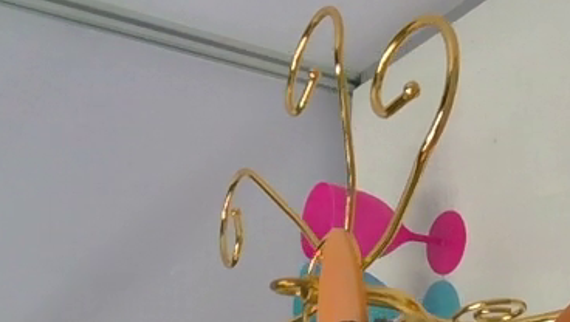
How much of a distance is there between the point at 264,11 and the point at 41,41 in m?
0.295

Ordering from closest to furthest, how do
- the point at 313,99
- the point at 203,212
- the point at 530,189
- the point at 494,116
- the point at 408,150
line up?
the point at 530,189 → the point at 494,116 → the point at 408,150 → the point at 203,212 → the point at 313,99

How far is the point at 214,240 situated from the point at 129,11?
1.089 ft

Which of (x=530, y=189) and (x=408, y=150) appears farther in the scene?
(x=408, y=150)

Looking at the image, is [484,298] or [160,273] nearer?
[484,298]

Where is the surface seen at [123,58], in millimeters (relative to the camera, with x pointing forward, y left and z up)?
(984, 218, 137)

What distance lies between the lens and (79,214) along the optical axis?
2.994ft

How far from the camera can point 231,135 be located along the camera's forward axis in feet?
3.323

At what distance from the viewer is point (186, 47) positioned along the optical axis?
3.307 feet

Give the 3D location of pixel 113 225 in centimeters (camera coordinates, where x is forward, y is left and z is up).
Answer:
(92.3, 22.4, -8.8)

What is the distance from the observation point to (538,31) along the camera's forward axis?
68.4cm

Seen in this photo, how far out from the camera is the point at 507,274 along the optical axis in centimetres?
64.4

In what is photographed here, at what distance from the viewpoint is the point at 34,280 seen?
2.867ft

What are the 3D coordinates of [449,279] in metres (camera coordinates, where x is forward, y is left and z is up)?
(0.732, -0.187, -0.133)

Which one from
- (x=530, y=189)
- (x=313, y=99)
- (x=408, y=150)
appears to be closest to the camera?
(x=530, y=189)

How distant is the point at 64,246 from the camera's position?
0.895 meters

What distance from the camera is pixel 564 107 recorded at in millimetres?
622

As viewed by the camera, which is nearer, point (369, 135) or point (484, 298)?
point (484, 298)

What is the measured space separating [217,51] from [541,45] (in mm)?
497

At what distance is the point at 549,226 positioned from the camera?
1.982ft

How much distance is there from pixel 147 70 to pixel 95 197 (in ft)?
0.643

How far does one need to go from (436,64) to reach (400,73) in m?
0.090

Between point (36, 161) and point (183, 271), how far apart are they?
0.233 meters
